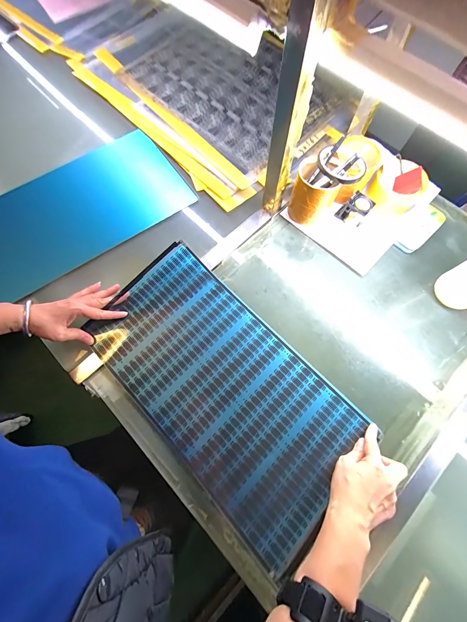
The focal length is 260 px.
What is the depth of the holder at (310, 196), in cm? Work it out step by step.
Edges: (314, 156), (299, 224)
Physical size ≈ 13.6 cm
Apparent size = √((314 − 299)² + (224 − 156)²) = 70 px
Depth = focal length × physical size ÷ apparent size = 260 × 13.6 ÷ 70 = 50.5 cm
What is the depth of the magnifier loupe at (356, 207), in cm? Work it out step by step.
Edges: (342, 221), (368, 197)
Physical size ≈ 6.9 cm
Apparent size = √((368 − 342)² + (221 − 197)²) = 35 px
Depth = focal length × physical size ÷ apparent size = 260 × 6.9 ÷ 35 = 51.3 cm
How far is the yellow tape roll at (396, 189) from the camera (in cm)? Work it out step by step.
Edges: (414, 163), (380, 210)
Physical size ≈ 11.7 cm
Apparent size = √((414 − 380)² + (210 − 163)²) = 58 px
Depth = focal length × physical size ÷ apparent size = 260 × 11.7 ÷ 58 = 52.4 cm
